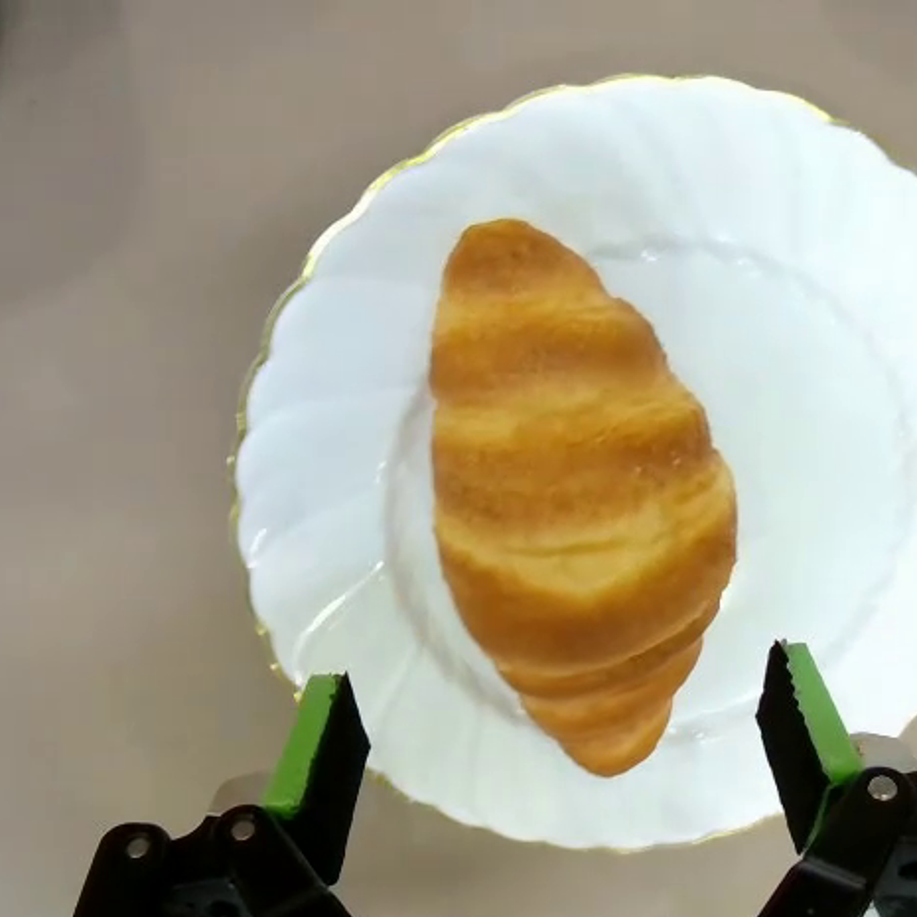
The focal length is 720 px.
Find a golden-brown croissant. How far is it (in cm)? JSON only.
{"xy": [574, 505], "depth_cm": 13.9}
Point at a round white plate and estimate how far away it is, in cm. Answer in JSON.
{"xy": [898, 355], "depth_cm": 16.4}
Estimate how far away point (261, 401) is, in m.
0.165
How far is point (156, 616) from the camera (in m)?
0.202
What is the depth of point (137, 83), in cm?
14.9
